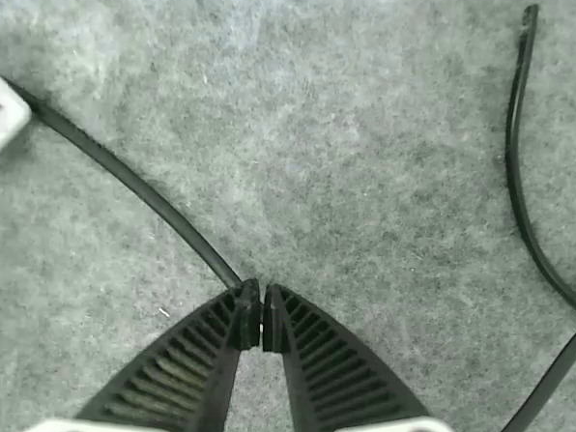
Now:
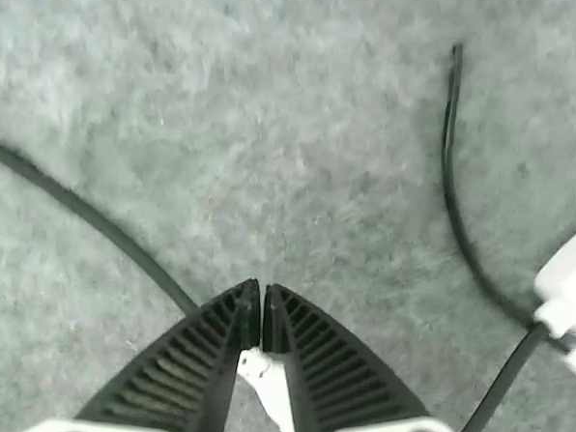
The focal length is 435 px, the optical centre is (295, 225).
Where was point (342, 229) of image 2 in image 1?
[393, 202]
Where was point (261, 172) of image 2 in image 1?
[309, 138]
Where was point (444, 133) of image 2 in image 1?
[510, 103]
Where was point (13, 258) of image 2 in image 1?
[42, 215]
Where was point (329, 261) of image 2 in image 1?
[376, 235]
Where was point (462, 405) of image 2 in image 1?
[507, 395]
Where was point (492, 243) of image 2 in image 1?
[553, 225]
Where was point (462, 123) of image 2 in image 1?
[531, 94]
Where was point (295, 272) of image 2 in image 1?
[340, 245]
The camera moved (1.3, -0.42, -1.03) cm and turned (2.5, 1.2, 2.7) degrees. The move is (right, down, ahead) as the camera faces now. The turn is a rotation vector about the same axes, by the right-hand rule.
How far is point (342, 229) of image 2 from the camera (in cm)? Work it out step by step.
Same point in image 1: (393, 202)
Lens distortion: small
Without the rotation = (393, 202) rotated by (-2.5, -1.2, -2.7) degrees = (383, 217)
Parallax in x = 383 - 342 = 41 px
Pixels from centre = 383 - 295 = 88 px
Depth = (focal length × move right - pixels from centre × move ahead) / parallax = (435 × 1.3 - 88 × (-1.03)) / 41 = (565.5 - (-90.64)) / 41 = 656.14 / 41 = 16.0 cm
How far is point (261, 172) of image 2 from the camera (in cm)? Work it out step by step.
Same point in image 1: (309, 138)
Lens distortion: small
Without the rotation = (309, 138) rotated by (-2.5, -1.2, -2.7) degrees = (296, 157)
Parallax in x = 296 - 261 = 35 px
Pixels from centre = 296 - 295 = 1 px
Depth = (focal length × move right - pixels from centre × move ahead) / parallax = (435 × 1.3 - 1 × (-1.03)) / 35 = (565.5 - (-1.03)) / 35 = 566.53 / 35 = 16.2 cm
